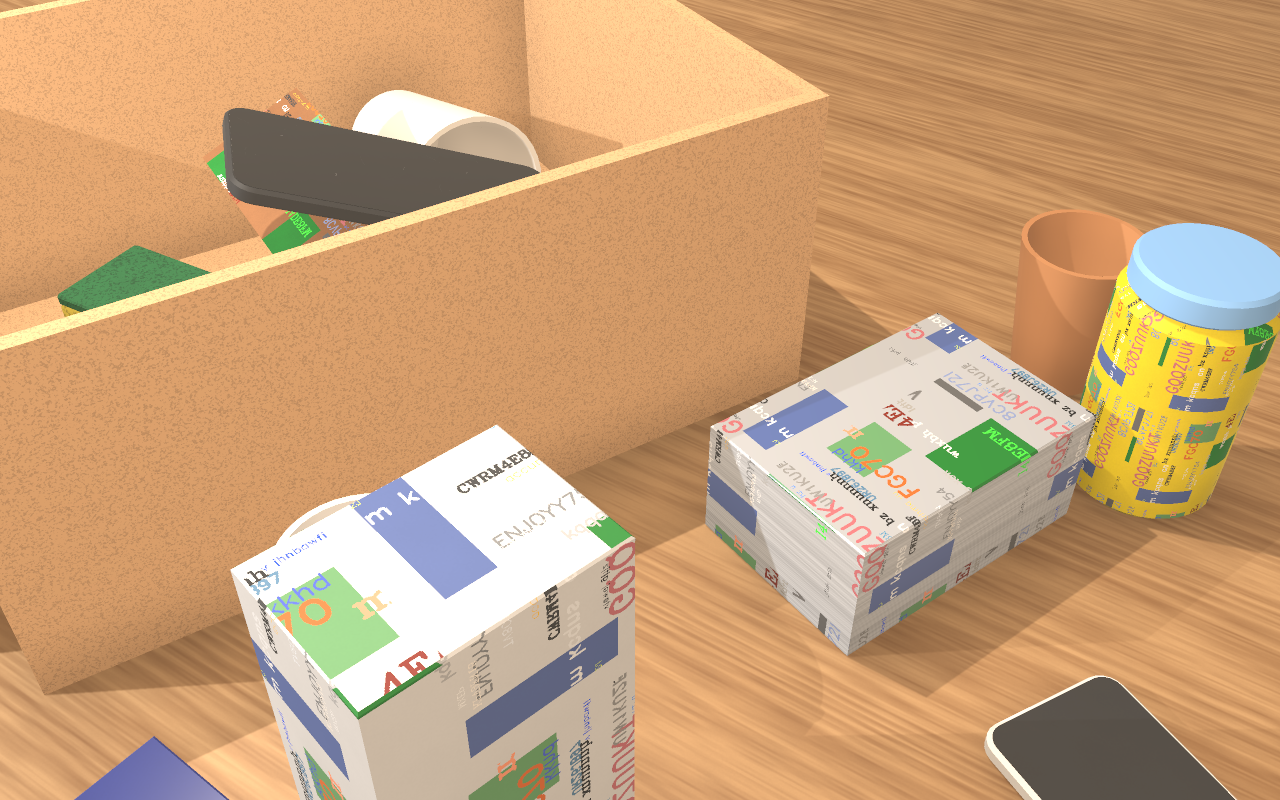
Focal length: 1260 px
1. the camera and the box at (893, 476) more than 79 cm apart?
no
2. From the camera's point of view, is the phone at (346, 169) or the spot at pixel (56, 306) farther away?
the spot at pixel (56, 306)
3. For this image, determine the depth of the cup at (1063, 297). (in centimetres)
63.6 cm
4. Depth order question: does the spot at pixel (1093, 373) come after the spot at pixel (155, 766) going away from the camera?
yes
